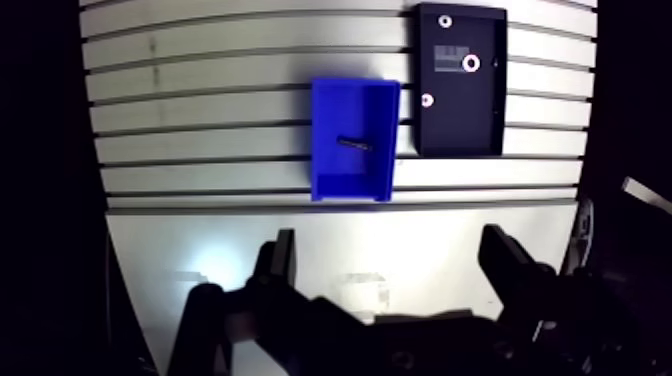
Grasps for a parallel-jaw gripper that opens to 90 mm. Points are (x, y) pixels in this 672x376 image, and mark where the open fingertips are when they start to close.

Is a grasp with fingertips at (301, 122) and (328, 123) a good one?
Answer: Yes

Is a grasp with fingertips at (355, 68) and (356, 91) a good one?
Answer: Yes

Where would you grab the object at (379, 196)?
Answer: [[368, 133], [407, 135]]

